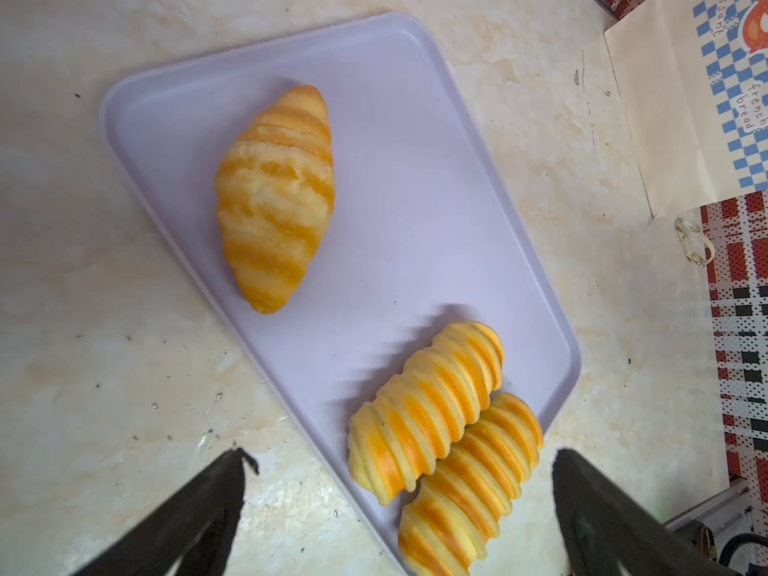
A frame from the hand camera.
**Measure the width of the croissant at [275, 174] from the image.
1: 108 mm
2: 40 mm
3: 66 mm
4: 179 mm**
3

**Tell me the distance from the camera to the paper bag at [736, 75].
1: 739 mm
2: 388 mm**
2

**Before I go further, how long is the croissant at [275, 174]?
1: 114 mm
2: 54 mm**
1

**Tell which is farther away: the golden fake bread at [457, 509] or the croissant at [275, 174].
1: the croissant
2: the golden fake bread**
2

